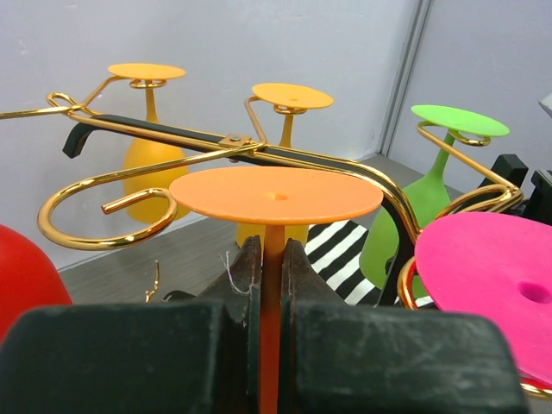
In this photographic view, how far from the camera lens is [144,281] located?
485mm

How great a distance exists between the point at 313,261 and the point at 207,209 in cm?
45.2

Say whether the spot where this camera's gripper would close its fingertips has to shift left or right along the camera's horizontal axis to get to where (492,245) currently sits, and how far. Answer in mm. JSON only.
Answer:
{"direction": "right", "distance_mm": 80}

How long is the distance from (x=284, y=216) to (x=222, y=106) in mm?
511

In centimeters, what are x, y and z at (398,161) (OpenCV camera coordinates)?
(34.4, -13.1, 94.4)

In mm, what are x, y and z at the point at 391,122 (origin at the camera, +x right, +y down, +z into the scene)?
(310, -233, 909)

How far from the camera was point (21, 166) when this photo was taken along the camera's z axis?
419mm

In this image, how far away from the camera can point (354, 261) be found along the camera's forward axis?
54.3cm

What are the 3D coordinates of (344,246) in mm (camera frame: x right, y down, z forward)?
(116, 64, 573)

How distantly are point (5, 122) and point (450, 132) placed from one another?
1.545ft

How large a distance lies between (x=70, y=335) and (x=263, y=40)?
1.980 ft

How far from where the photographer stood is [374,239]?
33.3cm

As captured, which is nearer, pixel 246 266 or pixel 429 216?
pixel 246 266

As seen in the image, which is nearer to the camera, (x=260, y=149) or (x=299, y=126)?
(x=260, y=149)

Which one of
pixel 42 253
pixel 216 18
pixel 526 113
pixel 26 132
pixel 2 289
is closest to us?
pixel 2 289

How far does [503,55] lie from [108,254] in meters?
0.839

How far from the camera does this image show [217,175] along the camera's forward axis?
13.8 cm

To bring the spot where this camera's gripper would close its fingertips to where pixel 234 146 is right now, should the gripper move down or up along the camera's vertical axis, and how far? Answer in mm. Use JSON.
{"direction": "up", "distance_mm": 57}

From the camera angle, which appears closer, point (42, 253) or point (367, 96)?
point (42, 253)

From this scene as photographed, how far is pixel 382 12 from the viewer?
0.711m

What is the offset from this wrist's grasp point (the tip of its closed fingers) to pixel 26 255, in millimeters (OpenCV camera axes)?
(-172, 16, 83)

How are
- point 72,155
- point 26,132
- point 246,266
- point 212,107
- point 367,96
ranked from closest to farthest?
point 246,266 < point 72,155 < point 26,132 < point 212,107 < point 367,96

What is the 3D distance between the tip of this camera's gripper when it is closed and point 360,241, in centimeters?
46.2

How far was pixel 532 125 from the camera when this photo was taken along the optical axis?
682mm

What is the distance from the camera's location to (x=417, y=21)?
0.771 meters

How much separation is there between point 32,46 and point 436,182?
17.76 inches

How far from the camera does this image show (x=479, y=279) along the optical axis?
10.5 cm
